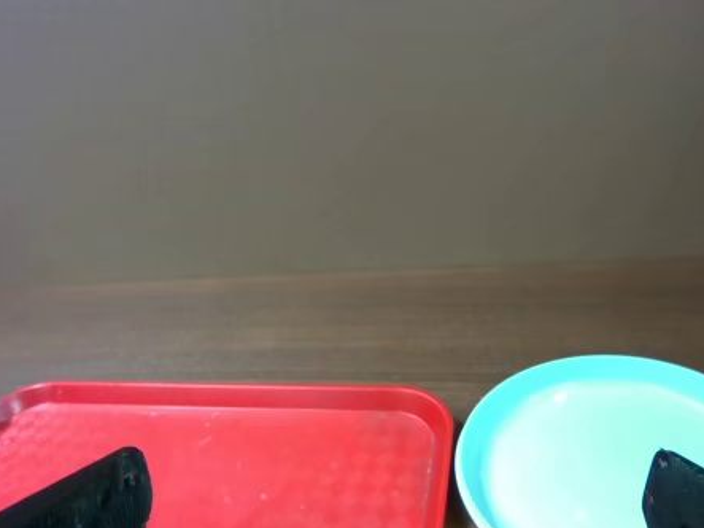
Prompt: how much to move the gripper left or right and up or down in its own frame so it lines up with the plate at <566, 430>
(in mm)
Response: right 113 millimetres, then down 163 millimetres

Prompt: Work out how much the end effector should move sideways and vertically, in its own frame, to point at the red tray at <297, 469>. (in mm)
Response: left 69 millimetres, then down 188 millimetres

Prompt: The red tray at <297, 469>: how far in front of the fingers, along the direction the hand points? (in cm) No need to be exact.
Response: 19 centimetres

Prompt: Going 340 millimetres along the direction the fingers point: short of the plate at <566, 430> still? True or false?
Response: false

